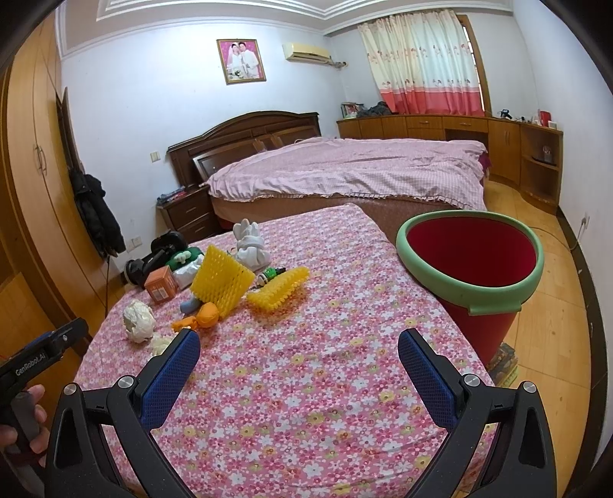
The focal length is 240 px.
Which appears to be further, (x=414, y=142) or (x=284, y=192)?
(x=414, y=142)

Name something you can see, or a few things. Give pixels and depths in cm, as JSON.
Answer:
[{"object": "ball", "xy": [139, 320], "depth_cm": 27.7}, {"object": "bin", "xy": [471, 260], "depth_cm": 38.2}]

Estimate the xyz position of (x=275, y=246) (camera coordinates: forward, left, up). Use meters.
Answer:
(0.447, 0.049, 0.030)

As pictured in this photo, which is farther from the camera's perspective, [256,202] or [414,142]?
[414,142]

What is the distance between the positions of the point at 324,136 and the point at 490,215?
130.79 inches

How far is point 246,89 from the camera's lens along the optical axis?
6.982 feet

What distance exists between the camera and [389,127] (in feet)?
8.986

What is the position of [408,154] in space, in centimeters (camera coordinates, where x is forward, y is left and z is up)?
(127.2, -67.1, 67.9)

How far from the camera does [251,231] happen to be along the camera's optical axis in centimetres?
38.5

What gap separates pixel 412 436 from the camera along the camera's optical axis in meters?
0.127

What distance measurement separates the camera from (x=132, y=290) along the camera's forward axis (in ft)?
1.436

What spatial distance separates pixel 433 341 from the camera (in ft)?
0.633

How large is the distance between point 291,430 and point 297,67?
144.08 inches

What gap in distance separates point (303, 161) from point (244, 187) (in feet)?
1.817

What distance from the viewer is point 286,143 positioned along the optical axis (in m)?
2.568

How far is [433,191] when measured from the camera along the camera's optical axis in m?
0.718

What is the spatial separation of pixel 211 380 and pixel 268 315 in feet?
0.357
